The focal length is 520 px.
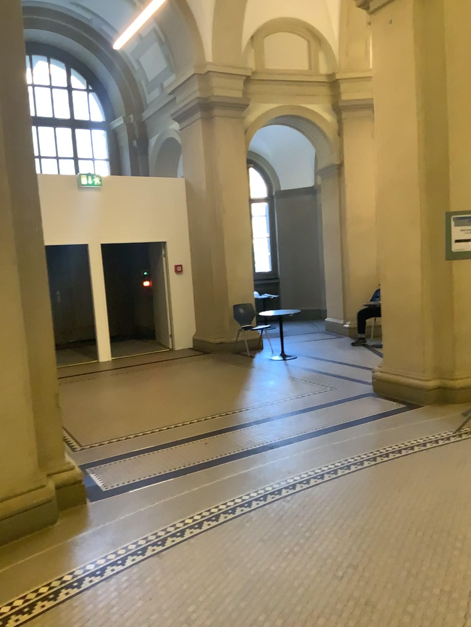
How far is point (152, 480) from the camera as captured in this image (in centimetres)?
370

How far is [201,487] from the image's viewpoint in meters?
3.57

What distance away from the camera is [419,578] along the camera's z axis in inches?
96.0

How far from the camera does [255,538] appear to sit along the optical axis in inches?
113

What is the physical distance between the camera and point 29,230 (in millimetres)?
3291

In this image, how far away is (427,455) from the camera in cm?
387

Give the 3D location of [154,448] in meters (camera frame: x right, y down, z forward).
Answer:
(-0.67, 1.19, 4.36)

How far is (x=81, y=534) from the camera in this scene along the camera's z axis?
3039mm

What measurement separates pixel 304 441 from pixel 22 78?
3.39 metres

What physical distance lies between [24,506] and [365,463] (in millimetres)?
2317

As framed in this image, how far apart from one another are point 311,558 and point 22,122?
308 centimetres

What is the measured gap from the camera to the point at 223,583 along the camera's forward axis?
249 cm

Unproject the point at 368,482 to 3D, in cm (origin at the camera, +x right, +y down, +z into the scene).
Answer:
(89, 118, 348)

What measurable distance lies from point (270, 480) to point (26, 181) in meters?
2.56

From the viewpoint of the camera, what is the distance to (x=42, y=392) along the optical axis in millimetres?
3312

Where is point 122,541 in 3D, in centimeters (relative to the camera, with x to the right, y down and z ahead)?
(-63, 132, 293)

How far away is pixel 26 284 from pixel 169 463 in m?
1.77
